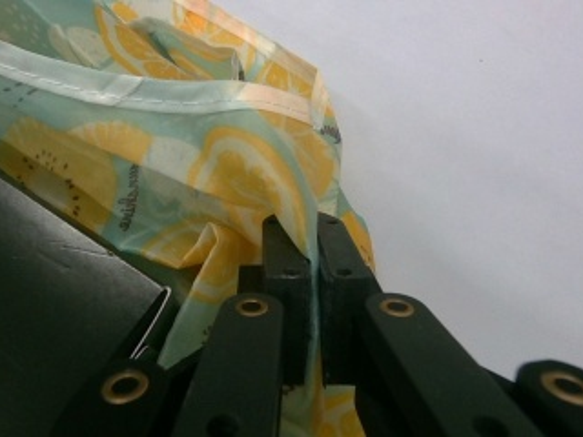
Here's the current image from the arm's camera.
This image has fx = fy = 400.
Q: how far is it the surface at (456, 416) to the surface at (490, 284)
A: The distance is about 12.7 cm.
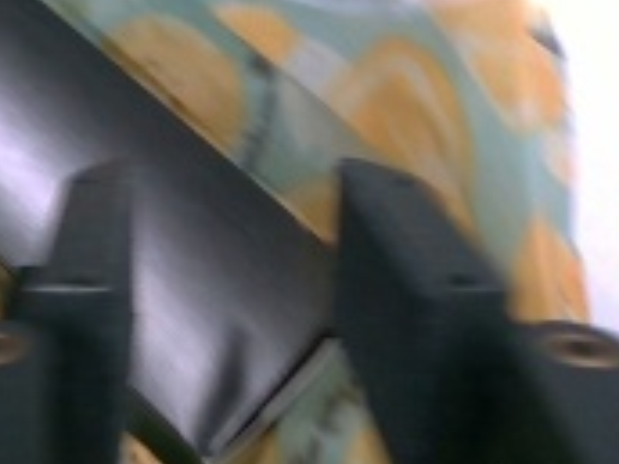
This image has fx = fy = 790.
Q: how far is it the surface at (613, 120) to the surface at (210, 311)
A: The distance is about 16.6 cm.
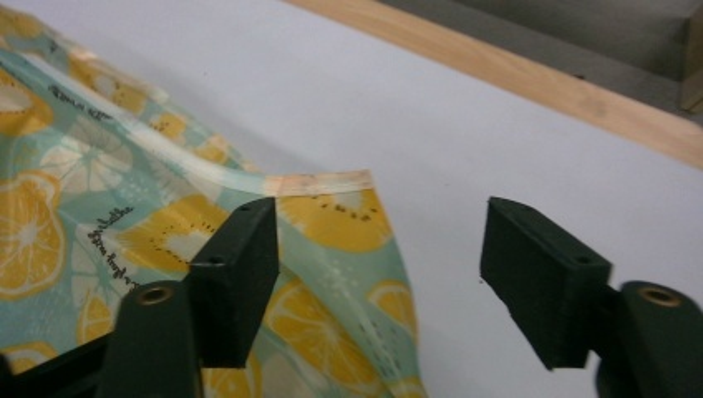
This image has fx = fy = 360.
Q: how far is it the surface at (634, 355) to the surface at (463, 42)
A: The distance is about 38.1 cm.
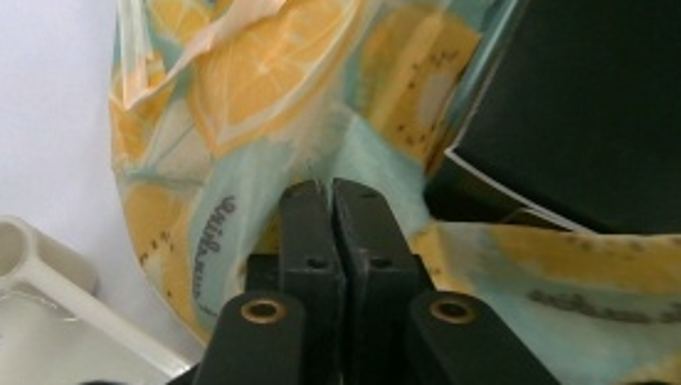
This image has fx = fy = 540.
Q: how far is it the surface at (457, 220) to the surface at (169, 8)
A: The distance is about 9.6 cm.
